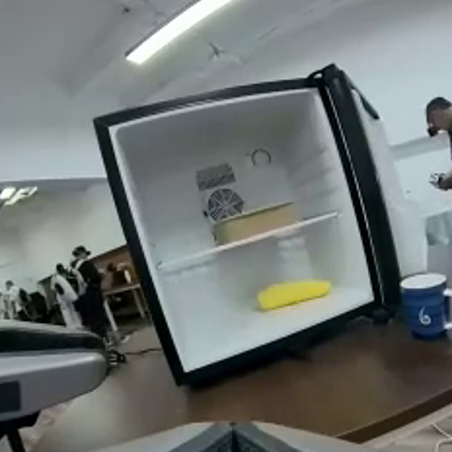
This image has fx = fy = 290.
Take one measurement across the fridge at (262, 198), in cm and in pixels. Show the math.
True size: about 47.4 cm
Edge pixels: (227, 90), (310, 342)
Apparent size = sqrt((310 - 227)^2 + (342 - 90)^2) = 265 px
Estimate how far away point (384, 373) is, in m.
0.382
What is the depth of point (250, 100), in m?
0.481
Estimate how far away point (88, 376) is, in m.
0.174
